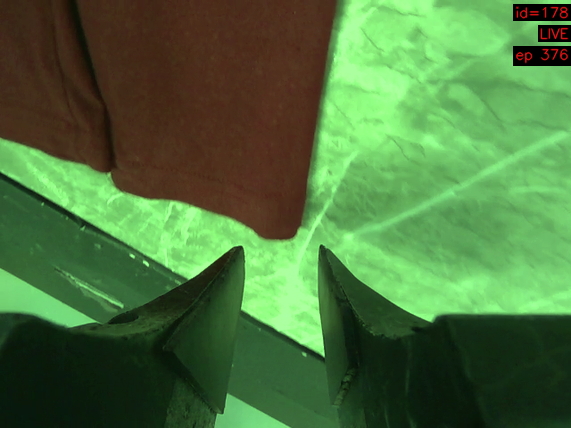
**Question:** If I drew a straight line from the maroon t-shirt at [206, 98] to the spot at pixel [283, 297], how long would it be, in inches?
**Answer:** As the crow flies, the maroon t-shirt at [206, 98] to the spot at pixel [283, 297] is 5.1 inches.

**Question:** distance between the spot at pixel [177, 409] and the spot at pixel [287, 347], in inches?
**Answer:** In the real scene, the spot at pixel [177, 409] and the spot at pixel [287, 347] are separated by 7.7 inches, point to point.

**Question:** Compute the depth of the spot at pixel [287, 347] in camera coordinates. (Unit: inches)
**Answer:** The spot at pixel [287, 347] has a depth from the camera of 10.1 inches.

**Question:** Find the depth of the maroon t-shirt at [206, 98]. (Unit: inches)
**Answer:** Measured from the camera, the maroon t-shirt at [206, 98] is 6.2 inches away.

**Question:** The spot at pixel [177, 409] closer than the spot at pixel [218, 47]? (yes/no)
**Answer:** yes

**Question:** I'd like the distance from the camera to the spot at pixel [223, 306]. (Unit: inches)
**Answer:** Along the camera's viewing axis, the spot at pixel [223, 306] is 4.2 inches out.

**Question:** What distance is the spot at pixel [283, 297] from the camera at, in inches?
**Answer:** The distance between the camera and the spot at pixel [283, 297] comes out to 8.9 inches.

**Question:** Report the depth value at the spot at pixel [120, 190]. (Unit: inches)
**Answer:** Seen from the camera, the spot at pixel [120, 190] lies at a depth of 7.9 inches.

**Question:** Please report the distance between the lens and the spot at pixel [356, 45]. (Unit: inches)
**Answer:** Looking through the camera, the spot at pixel [356, 45] is about 5.1 inches away.

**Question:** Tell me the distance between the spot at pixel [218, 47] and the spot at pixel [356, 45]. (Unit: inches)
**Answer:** The 3D distance between the spot at pixel [218, 47] and the spot at pixel [356, 45] comes to 2.2 inches.

